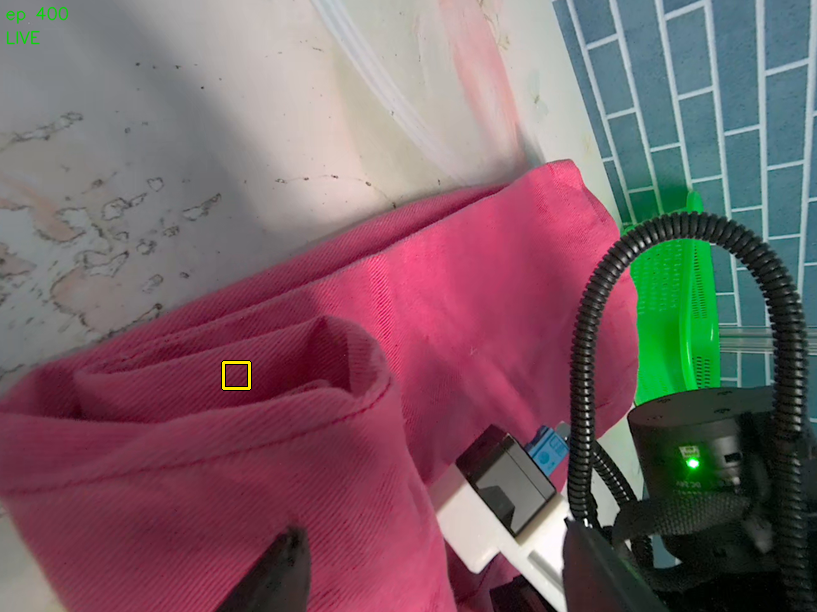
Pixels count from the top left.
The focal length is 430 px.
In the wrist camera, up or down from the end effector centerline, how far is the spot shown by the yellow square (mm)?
up: 2 millimetres
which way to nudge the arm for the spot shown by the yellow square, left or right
left
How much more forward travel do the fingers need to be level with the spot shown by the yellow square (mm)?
52 millimetres
